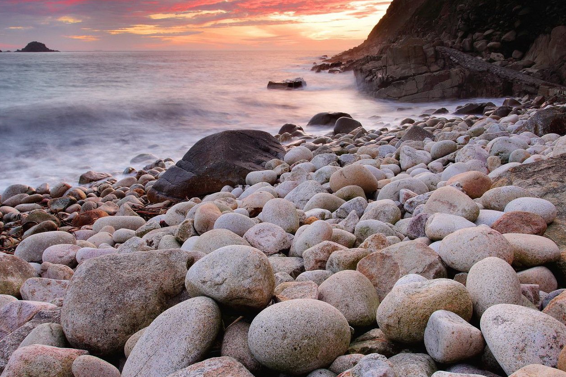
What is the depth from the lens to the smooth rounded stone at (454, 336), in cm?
150.1
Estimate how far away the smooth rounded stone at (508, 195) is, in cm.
304.5
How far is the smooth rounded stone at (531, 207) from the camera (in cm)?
271.5
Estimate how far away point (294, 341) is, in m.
1.522
